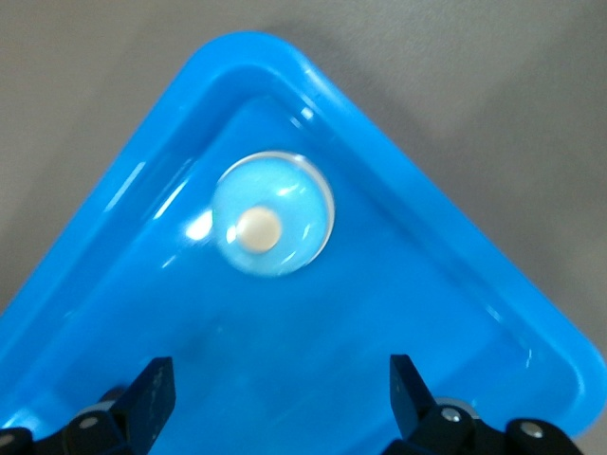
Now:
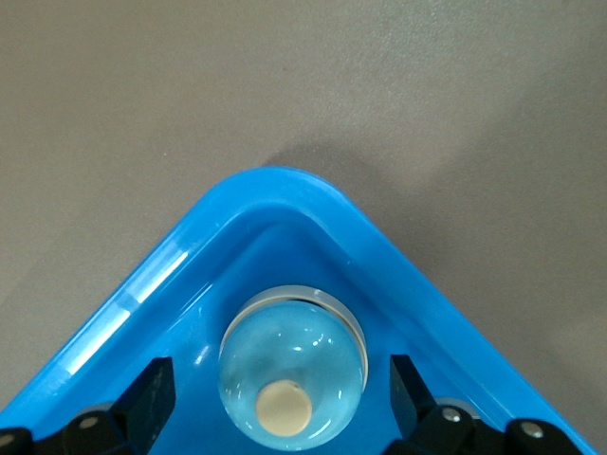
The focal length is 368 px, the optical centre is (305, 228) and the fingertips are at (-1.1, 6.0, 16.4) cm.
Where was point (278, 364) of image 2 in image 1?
[256, 199]
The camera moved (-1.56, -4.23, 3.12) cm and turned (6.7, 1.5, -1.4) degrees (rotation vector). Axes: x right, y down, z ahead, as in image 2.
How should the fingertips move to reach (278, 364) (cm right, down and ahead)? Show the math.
In image 1: (256, 199)
Lens distortion: small
Without the rotation = (256, 199) rotated by (-6.7, -1.5, 1.4) degrees = (246, 241)
Disparity in y = 241 - 364 = -123 px
Pixels from centre = 241 - 228 = 13 px
Depth = (focal length * move down - pixels from centre * move ahead) / disparity = (368 * (-4.23) - 13 * 3.12) / (-123) = (-1556.64 - 40.56) / (-123) = -1597.2 / (-123) = 13.0 cm
Right of the camera = (x - centre x) * depth / focal length = (278 - 305) * 13.0 / 368 = -1.0 cm
Down from the camera = (y - centre y) * depth / focal length = (364 - 228) * 13.0 / 368 = 4.8 cm
From the fingertips = (right, down, depth) - fingertips = (-1.0, 4.8, 13.0) - (-1.1, 6.0, 16.4) = (0.1, -1.2, -3.4) cm
Between the fingers? maybe
